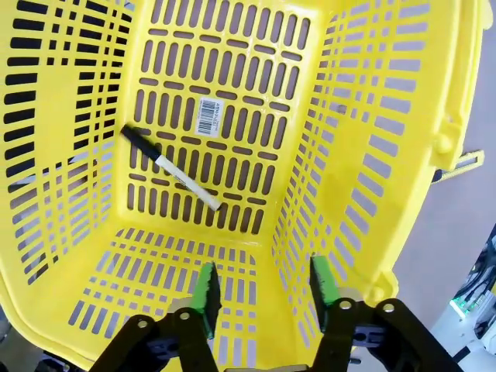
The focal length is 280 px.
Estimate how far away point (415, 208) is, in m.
0.123
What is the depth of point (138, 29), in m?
0.242
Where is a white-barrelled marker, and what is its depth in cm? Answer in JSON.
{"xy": [128, 132], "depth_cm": 27.7}
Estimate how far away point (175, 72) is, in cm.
26.3
